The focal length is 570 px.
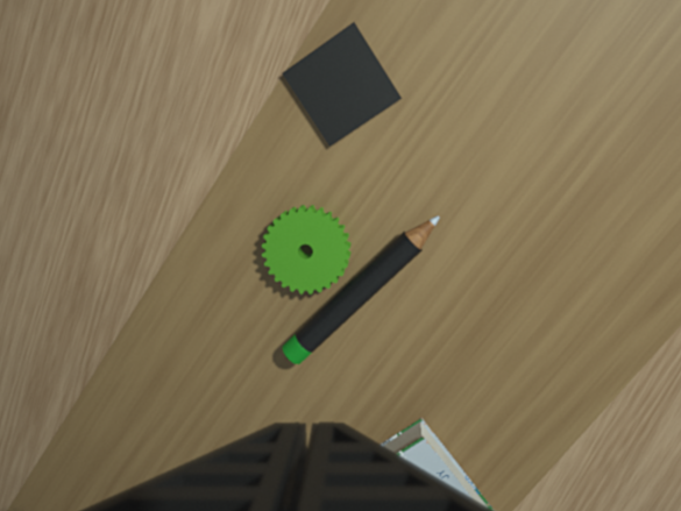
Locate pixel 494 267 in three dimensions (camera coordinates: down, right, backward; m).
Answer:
(0.007, 0.096, -0.358)

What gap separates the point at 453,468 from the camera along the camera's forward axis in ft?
1.26

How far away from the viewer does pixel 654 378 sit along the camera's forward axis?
0.37 metres

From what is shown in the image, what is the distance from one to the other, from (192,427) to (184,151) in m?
0.19

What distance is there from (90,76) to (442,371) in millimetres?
290

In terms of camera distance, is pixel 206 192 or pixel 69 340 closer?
pixel 206 192

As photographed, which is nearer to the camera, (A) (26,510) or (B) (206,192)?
(B) (206,192)

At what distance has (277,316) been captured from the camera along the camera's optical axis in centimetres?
37.9

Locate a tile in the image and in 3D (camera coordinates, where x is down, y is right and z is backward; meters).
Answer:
(341, 84), at (-0.101, 0.001, -0.337)

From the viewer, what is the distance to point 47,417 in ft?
1.35

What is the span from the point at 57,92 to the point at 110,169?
0.06 m

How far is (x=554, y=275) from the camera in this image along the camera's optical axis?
14.02 inches

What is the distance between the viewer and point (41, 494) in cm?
42.6

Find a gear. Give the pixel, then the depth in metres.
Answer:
(311, 234), 0.351 metres

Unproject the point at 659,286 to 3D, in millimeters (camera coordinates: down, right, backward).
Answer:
(19, 198, -352)

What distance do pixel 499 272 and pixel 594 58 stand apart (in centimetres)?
13.6

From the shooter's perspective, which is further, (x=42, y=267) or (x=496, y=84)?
(x=42, y=267)

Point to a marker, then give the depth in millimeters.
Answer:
(357, 292), 353 millimeters

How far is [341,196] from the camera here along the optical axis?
35.7cm

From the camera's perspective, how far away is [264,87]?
13.63 inches
